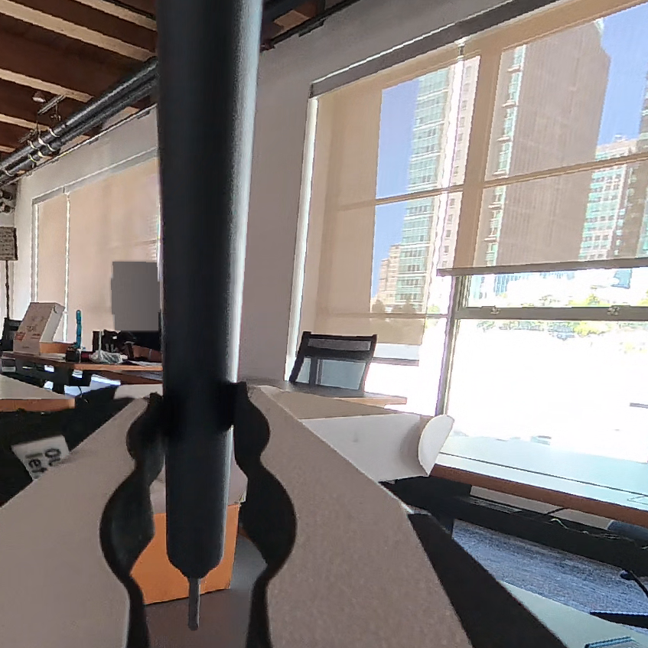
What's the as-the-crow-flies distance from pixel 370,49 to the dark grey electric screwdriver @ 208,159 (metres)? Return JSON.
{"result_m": 4.78}
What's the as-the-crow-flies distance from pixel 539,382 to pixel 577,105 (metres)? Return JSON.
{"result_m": 1.48}
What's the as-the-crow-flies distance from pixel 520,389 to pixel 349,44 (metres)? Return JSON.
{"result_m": 2.58}
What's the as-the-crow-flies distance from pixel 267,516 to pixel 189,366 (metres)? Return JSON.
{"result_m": 0.04}
